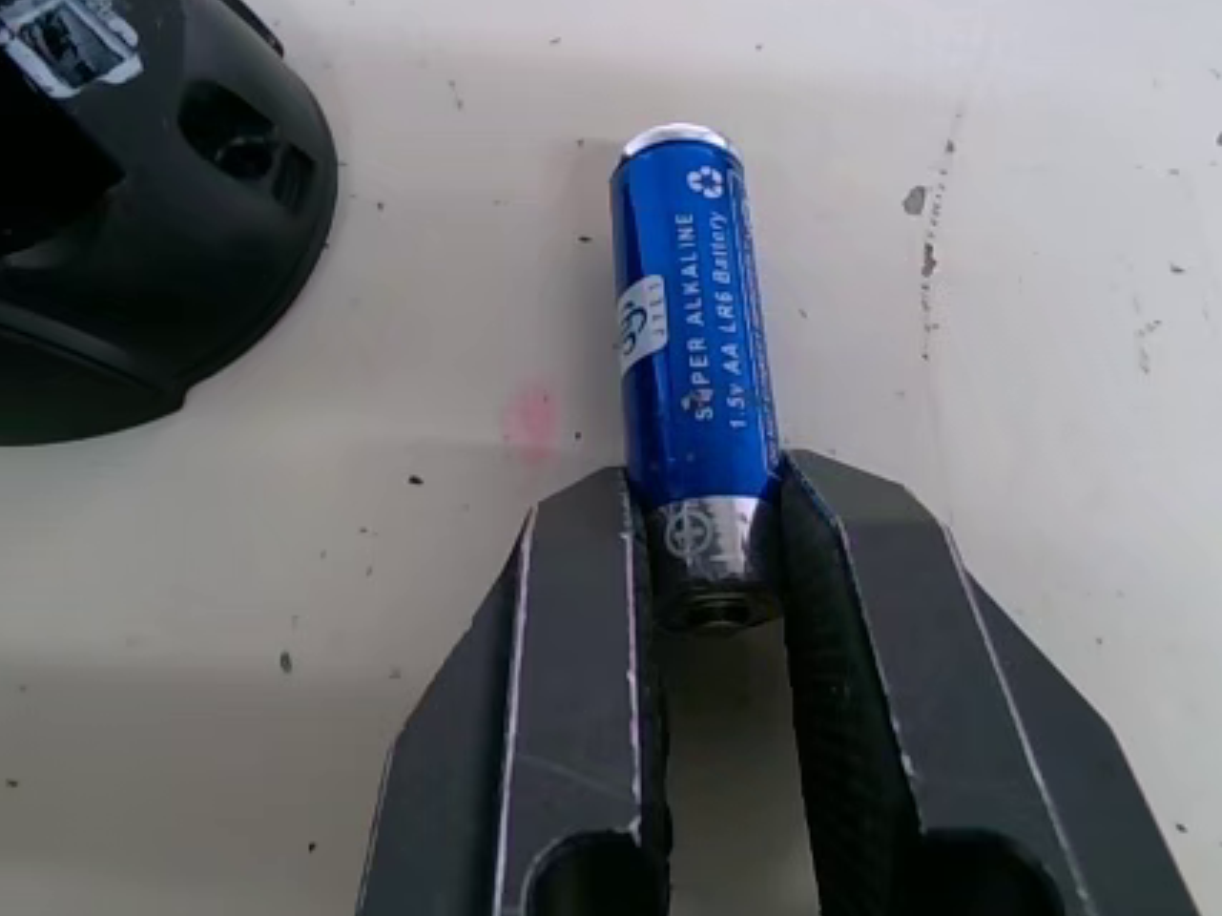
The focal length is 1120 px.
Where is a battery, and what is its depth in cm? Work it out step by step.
Position in the image: (702, 436)
Opposite edges: (622, 384), (767, 370)
Span in pixels = √((767 − 622)² + (384 − 370)²) = 146 px
True span ≈ 1.3 cm
Distance from the camera = focal length × true span / span in pixels = 1120 × 1.3 / 146 = 10.0 cm
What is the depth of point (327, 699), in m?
0.09
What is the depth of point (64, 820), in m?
0.09
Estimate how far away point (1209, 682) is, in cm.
9.6
